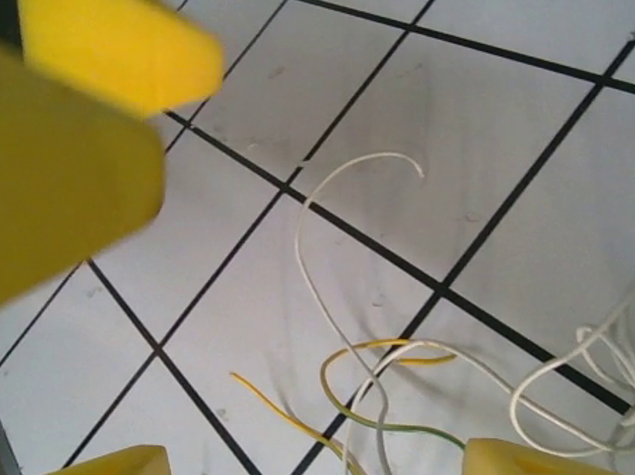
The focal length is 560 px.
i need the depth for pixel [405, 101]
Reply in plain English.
The estimated depth of pixel [405, 101] from the camera is 26.1 centimetres.
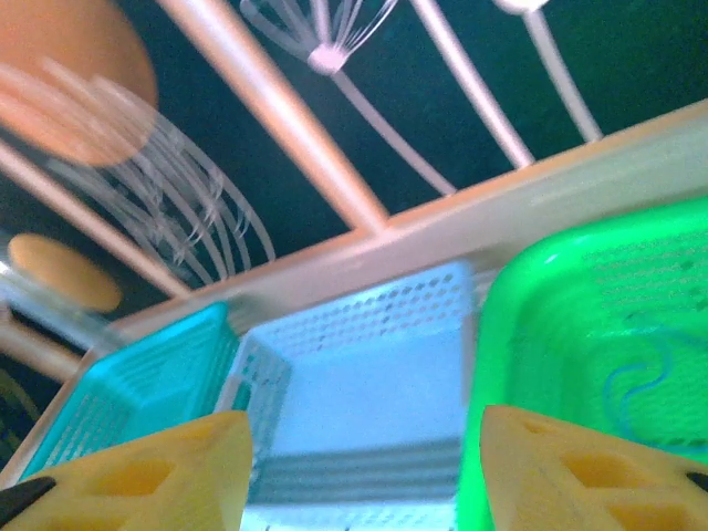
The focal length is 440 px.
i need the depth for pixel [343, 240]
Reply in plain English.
The estimated depth of pixel [343, 240] from the camera is 50.0 centimetres.
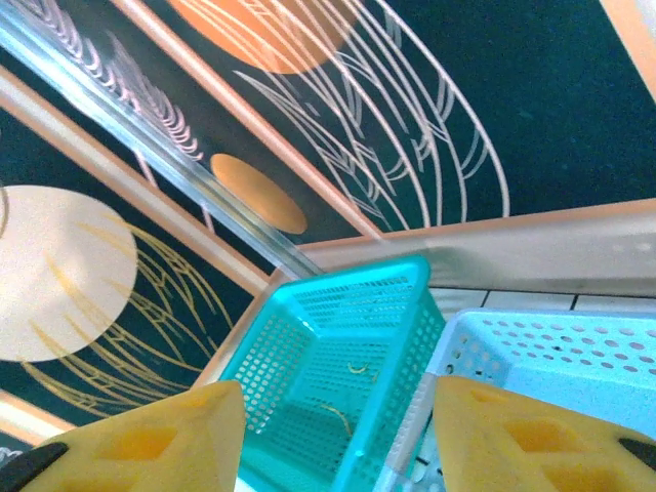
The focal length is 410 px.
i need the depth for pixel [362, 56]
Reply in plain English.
The estimated depth of pixel [362, 56] from the camera is 28.7 centimetres.
